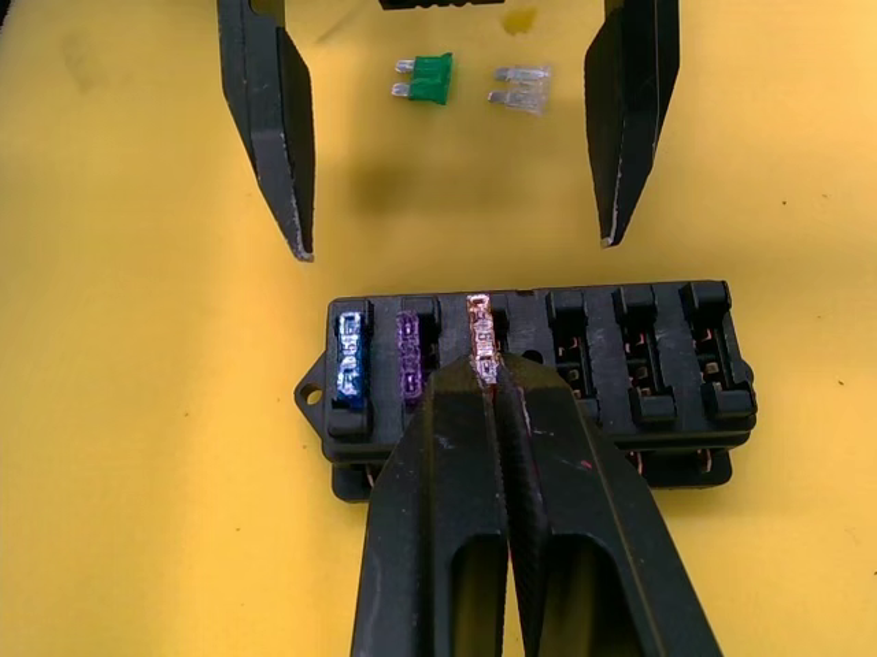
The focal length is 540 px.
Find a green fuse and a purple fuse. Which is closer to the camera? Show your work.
Green fuse: pixel (429, 80), depth ≈ 17.1 cm
Purple fuse: pixel (409, 360), depth ≈ 11.5 cm
Depths: 11.5 < 17.1
Answer: purple fuse
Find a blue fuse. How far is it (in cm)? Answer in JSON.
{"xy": [351, 368], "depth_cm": 11.3}
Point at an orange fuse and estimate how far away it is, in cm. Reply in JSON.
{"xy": [478, 329], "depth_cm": 11.2}
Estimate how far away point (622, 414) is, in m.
0.11
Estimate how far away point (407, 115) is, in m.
0.17
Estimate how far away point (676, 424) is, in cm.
11.2
